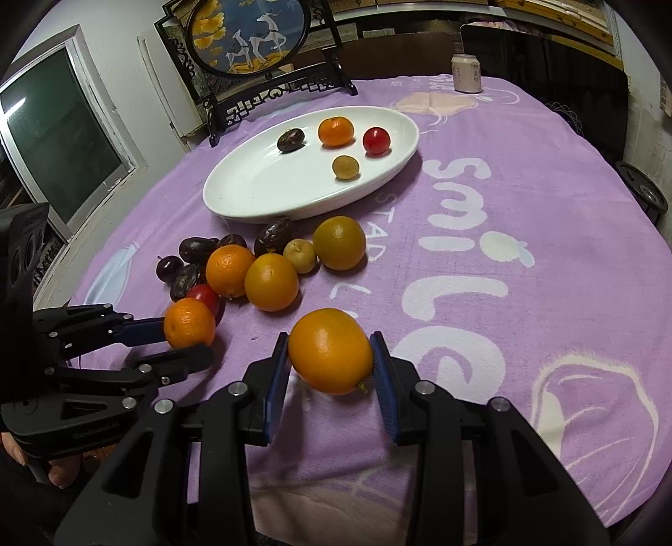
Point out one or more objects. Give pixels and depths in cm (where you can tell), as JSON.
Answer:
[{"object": "drink can", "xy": [466, 73], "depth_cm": 36.0}, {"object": "black stand", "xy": [248, 34]}, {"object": "purple tablecloth", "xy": [525, 235], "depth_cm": 15.2}]

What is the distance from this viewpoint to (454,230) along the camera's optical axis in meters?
0.176

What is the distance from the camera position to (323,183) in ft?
0.823

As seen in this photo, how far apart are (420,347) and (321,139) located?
0.887ft

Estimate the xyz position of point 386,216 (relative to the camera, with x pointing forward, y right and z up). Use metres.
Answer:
(0.206, 0.044, 0.048)

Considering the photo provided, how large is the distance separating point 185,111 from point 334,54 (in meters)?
1.243

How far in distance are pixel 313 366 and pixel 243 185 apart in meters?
0.268

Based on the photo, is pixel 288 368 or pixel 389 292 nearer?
pixel 288 368

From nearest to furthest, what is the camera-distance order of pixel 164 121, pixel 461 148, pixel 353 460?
pixel 353 460 → pixel 461 148 → pixel 164 121

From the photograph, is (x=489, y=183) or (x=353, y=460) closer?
(x=353, y=460)

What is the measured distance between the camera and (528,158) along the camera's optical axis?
0.673ft

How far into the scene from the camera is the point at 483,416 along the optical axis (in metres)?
0.063

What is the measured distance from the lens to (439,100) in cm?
36.8

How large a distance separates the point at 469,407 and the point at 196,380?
0.165 m

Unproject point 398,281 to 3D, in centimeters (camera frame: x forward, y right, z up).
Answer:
(16.4, 4.3, -0.4)

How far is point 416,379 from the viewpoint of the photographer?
0.084 m

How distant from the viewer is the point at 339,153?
28.6 cm

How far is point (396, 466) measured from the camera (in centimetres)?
9.2
